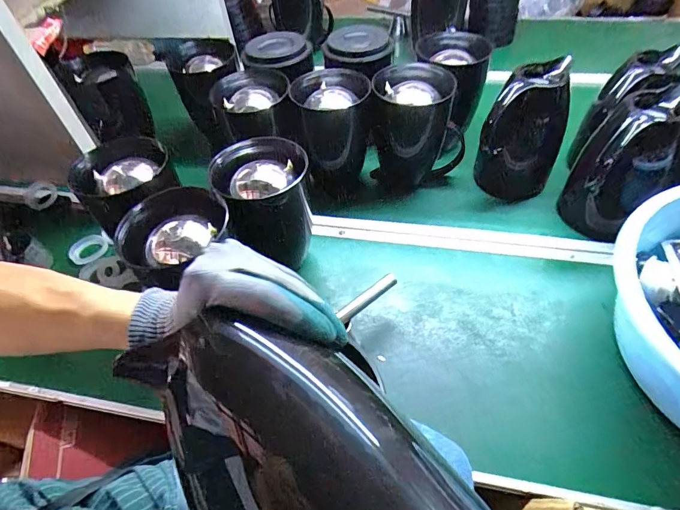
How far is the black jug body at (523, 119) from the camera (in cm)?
68.8
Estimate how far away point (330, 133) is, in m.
0.679
